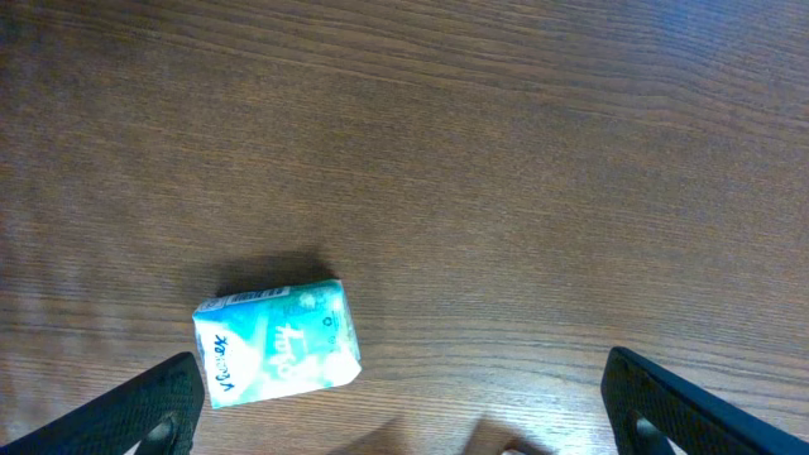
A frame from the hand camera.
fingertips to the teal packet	4.9 inches
